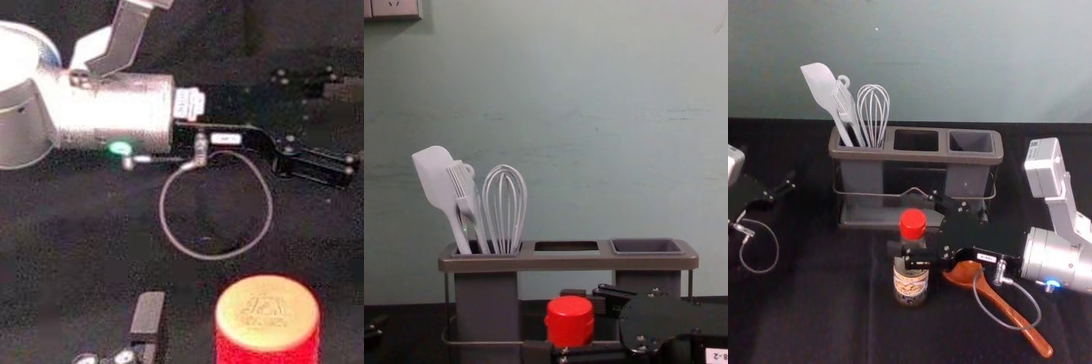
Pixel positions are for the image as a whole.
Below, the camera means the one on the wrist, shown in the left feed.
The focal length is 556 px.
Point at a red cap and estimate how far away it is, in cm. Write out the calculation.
Location: (269, 338)
Endpoints: (215, 341), (321, 341)
Apparent size = 321 − 215 = 106 px
Real size ≈ 2.9 cm
Distance from the camera = focal length × real size / apparent size = 556 × 2.9 / 106 = 15.2 cm
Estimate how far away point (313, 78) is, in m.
0.432
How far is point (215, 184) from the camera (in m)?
0.529
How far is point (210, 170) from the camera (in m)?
0.552
